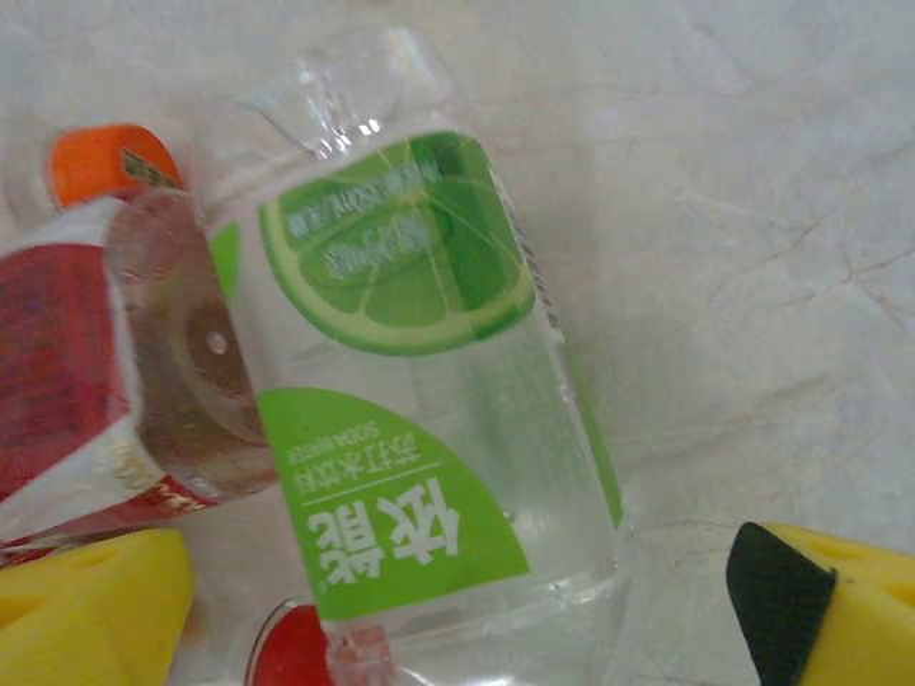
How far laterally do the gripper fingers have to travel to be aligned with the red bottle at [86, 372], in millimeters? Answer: Roughly 64 mm left.
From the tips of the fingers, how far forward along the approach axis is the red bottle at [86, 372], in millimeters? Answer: The red bottle at [86, 372] is 16 mm ahead.
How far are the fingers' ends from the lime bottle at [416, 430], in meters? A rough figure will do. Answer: About 0.02 m.
